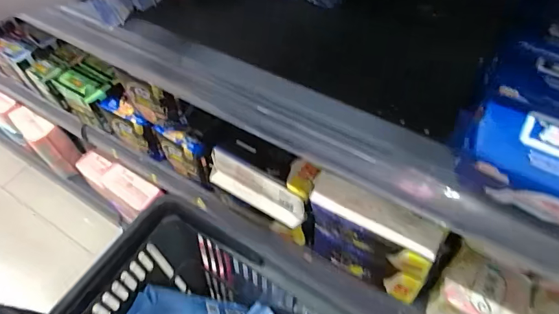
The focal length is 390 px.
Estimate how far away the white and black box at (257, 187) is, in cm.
59.8
